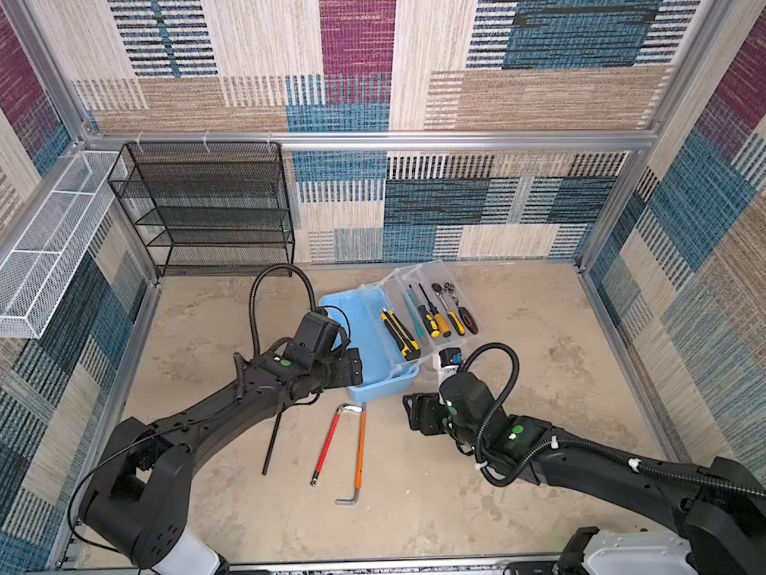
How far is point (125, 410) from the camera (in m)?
0.982
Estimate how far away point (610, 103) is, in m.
0.936
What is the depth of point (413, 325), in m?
1.008
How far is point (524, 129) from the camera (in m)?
0.972
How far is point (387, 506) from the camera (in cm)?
83.9
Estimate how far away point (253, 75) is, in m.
0.870
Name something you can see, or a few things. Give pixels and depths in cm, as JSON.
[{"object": "black mesh shelf rack", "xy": [199, 210], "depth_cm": 112.5}, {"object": "white wire mesh basket", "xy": [28, 285], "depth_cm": 73.4}]
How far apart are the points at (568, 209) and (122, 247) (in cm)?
113.0
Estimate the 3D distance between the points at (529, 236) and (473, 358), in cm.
61.3
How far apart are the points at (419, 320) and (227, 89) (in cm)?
60.4
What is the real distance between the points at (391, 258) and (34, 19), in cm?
89.1
